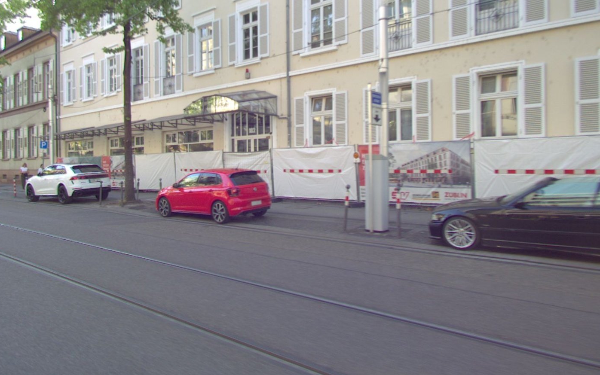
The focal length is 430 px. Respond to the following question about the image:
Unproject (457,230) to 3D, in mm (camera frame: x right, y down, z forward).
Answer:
(2856, 764, 8279)

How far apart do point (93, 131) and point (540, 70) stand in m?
21.4

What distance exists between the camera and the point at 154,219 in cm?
1311

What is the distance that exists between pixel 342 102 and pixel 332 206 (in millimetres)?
3565

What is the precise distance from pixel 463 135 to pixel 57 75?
2760cm

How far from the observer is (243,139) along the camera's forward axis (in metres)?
18.4

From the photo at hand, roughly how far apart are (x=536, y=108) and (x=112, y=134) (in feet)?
63.9

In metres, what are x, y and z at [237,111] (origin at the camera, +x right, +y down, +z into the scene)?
(-2.75, -3.25, 18.53)

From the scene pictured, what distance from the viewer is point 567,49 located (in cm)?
1146

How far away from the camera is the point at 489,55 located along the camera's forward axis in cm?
1252

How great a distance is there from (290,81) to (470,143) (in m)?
7.27

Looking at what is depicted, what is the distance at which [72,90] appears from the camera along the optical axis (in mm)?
27222

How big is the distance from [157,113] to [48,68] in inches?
574

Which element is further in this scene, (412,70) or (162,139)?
(162,139)

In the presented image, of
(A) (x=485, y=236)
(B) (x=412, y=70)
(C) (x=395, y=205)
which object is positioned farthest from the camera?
(B) (x=412, y=70)

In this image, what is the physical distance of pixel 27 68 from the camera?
31.7 metres

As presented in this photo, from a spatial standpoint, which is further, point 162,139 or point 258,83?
point 162,139

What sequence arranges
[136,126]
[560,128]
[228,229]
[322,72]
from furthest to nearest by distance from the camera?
[136,126] > [322,72] > [560,128] > [228,229]

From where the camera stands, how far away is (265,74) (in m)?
17.3

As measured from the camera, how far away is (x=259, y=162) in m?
16.5

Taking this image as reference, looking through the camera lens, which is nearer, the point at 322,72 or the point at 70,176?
the point at 322,72

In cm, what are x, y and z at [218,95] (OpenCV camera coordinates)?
(-374, -408, 1901)

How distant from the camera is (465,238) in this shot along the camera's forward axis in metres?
8.07
